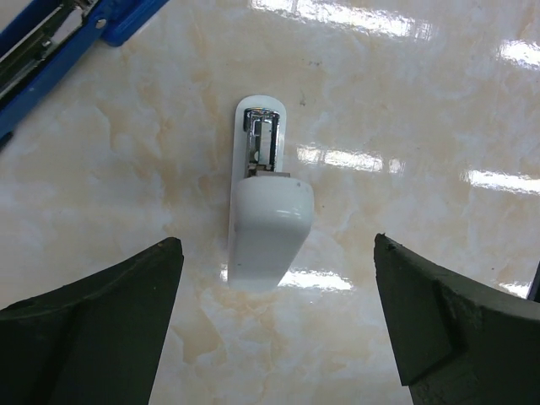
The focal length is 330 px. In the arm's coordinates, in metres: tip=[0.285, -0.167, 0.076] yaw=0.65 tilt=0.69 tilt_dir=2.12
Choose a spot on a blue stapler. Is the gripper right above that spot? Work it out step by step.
Blue stapler: at (53, 31)
Where the gripper would land: (276, 245)
Error right in the image: about -0.103 m
Error up in the image: about 0.099 m
Image right, in the arm's axes = (cos(yaw), sin(yaw)) = (cos(0.65), sin(0.65)) = (0.796, 0.605)
Image up, in the arm's axes = (-sin(yaw), cos(yaw)) = (-0.605, 0.796)
Move = error right * image right + error up * image up = -0.103 * (0.796, 0.605) + 0.099 * (-0.605, 0.796) = (-0.142, 0.016) m
Goal = tip + move = (0.285, -0.167) + (-0.142, 0.016) = (0.143, -0.151) m
Length of the move = sqrt((-0.142)^2 + 0.016^2) = 0.143 m
Lined up (within 0.02 m)? 0.143 >= 0.02, so no
